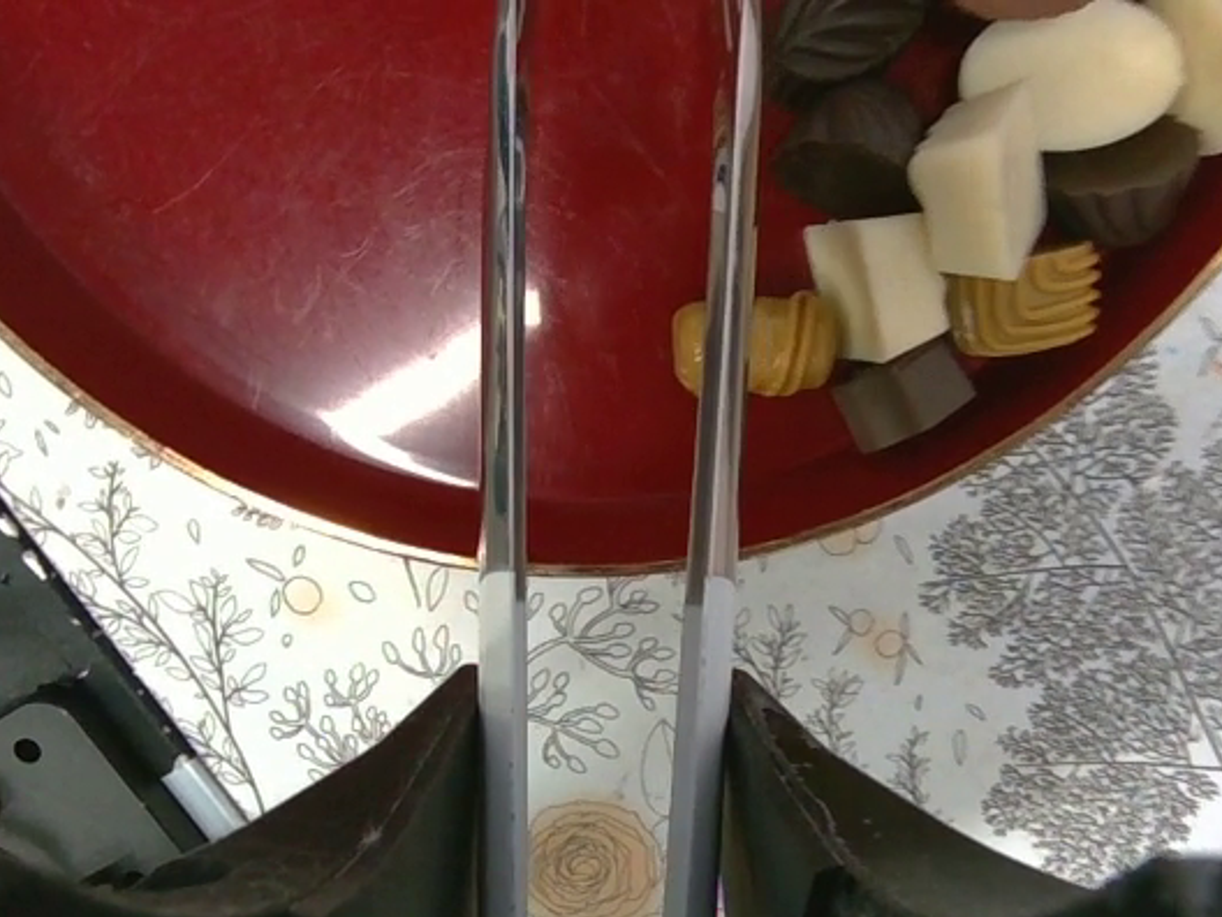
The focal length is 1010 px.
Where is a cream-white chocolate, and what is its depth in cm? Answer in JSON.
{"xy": [977, 160], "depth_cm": 17.2}
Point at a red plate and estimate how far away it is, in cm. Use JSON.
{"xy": [179, 172], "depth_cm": 20.2}
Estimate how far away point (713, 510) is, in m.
0.126
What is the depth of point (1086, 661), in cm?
23.8
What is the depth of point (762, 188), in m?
0.206
